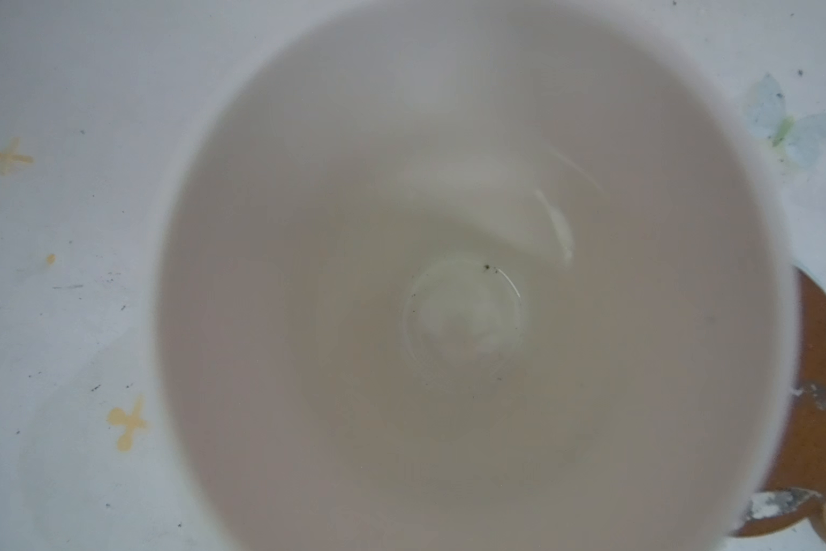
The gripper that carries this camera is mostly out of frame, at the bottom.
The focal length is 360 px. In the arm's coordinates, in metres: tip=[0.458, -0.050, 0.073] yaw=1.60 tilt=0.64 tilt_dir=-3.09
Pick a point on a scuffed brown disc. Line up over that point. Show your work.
Scuffed brown disc: at (820, 447)
Going straight down, the gripper lands at: (459, 464)
Offset right in the image ≈ 0.141 m
Offset up in the image ≈ 0.007 m
Image right, in the arm's axes = (cos(yaw), sin(yaw)) = (cos(1.60), sin(1.60)) = (-0.029, 1.000)
Image up, in the arm's axes = (-sin(yaw), cos(yaw)) = (-1.000, -0.029)
Move = offset right × image right + offset up × image up = 0.141 × (-0.029, 1.000) + 0.007 × (-1.000, -0.029) = (-0.011, 0.141) m
New position = tip + move = (0.458, -0.050) + (-0.011, 0.141) = (0.447, 0.091) m
Length of the move = √((-0.011)² + 0.141²) = 0.141 m
Already lined up (within 0.02 m)? 0.141 ≥ 0.02, so no
